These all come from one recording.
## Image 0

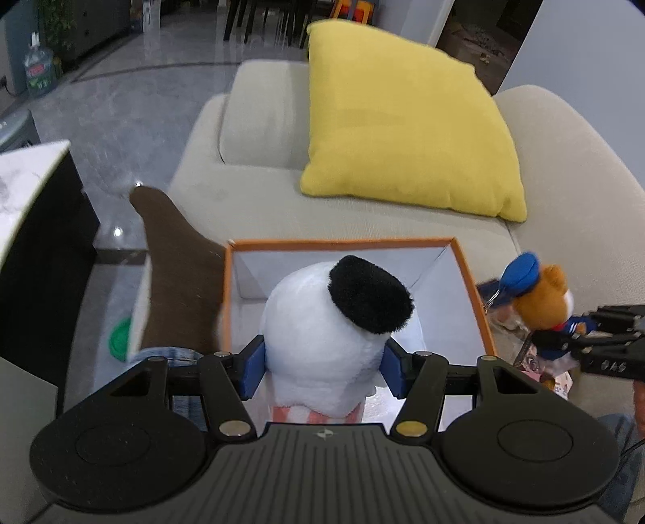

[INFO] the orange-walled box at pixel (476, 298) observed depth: 0.24 m
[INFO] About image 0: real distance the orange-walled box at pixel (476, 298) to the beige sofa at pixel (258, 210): 0.31 m
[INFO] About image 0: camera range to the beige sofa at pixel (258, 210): 0.42 m
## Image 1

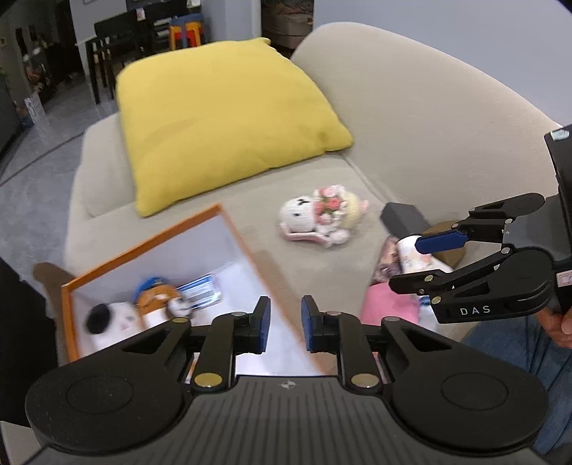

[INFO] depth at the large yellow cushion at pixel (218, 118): 0.43 m
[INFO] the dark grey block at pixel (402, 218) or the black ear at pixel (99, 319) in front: the black ear
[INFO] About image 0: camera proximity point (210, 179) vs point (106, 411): point (106, 411)
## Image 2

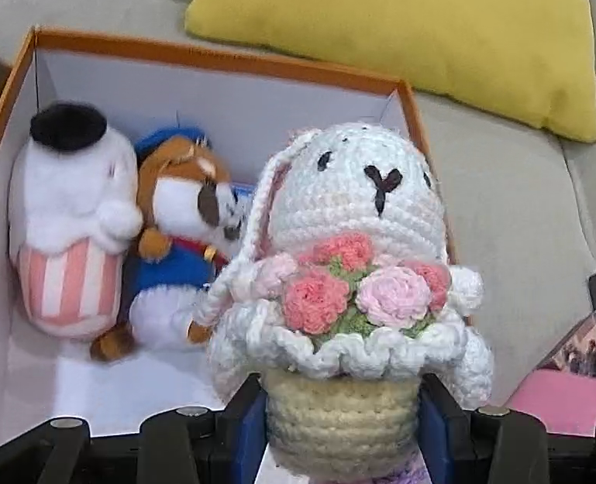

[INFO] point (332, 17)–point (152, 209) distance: 0.28 m
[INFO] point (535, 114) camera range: 0.56 m
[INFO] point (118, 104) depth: 0.31 m
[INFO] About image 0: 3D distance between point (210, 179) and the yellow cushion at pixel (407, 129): 0.32 m
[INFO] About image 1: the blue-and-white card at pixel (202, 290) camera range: 0.33 m
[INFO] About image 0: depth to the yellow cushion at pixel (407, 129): 0.42 m
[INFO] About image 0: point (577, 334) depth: 0.19 m
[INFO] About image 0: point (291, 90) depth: 0.50 m
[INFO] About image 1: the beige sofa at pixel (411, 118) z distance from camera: 0.40 m
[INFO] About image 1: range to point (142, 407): 0.05 m
